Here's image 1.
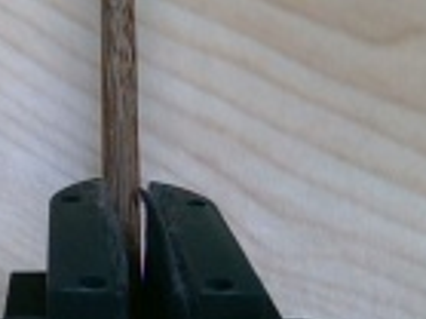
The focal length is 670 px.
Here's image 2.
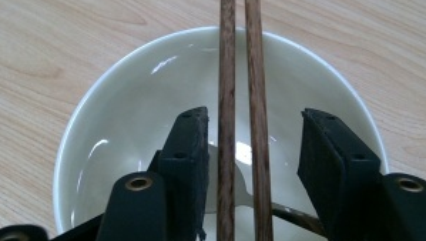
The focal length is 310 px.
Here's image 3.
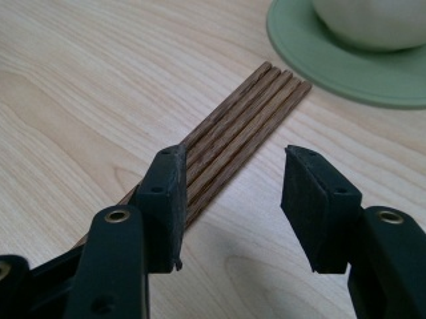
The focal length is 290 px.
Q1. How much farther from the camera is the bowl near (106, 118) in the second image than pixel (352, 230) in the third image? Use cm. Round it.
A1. 6 cm.

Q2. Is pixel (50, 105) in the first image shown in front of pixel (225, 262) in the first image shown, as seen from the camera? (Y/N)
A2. N.

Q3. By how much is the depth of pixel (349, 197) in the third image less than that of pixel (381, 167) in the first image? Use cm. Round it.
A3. 8 cm.

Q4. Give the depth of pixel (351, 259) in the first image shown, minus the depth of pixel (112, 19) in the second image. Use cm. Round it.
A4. -9 cm.

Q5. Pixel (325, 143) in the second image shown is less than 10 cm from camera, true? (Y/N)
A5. Y.

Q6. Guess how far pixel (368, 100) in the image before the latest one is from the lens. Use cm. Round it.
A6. 20 cm.

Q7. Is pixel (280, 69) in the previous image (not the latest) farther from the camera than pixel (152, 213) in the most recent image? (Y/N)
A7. Y.

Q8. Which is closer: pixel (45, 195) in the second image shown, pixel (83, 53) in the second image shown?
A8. Pixel (45, 195) in the second image shown.

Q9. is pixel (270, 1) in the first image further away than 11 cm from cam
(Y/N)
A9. Y.

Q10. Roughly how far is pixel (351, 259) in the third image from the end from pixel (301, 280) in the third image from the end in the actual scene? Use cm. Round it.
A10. 1 cm.

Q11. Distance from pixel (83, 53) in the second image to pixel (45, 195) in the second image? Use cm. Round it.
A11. 9 cm.

